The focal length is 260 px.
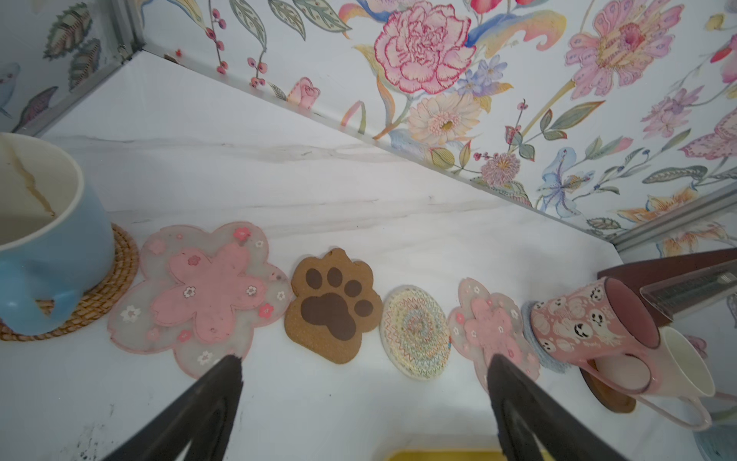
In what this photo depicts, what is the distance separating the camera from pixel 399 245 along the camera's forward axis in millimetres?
397

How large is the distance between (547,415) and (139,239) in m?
0.343

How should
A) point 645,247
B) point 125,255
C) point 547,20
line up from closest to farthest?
point 125,255 < point 547,20 < point 645,247

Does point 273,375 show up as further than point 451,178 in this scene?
No

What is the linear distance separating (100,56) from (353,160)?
41.1 cm

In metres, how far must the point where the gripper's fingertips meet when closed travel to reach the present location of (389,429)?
0.231

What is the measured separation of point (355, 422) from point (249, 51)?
0.523 metres

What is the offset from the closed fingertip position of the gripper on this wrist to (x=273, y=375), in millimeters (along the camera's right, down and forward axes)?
(-88, 87, 158)

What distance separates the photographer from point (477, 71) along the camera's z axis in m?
0.444

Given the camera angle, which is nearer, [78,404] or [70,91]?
[78,404]

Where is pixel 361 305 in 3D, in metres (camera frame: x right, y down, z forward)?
(-0.004, 0.093, 0.319)

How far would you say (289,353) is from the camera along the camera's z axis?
0.876 ft

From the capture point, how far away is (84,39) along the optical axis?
363 mm

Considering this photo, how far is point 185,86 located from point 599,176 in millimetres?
848

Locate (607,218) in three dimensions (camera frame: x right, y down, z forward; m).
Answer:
(0.656, -0.016, 0.696)

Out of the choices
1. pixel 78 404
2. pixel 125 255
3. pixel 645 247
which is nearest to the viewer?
pixel 78 404

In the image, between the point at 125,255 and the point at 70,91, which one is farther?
the point at 70,91

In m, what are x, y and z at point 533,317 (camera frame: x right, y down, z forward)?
(0.271, 0.140, 0.414)

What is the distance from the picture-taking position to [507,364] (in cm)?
8.5

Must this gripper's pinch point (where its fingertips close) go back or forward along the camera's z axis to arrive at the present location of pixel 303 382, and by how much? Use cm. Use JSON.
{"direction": "forward", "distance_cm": 16.5}

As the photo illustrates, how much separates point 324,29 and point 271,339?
421 mm

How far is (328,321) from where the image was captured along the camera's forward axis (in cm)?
29.3

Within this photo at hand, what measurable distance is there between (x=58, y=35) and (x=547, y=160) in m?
0.842

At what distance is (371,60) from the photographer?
437 millimetres

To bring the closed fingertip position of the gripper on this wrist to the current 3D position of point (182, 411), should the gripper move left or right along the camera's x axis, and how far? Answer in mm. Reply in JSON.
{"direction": "left", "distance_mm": 47}

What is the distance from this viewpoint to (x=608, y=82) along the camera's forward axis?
17.59 inches

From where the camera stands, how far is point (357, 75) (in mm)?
456
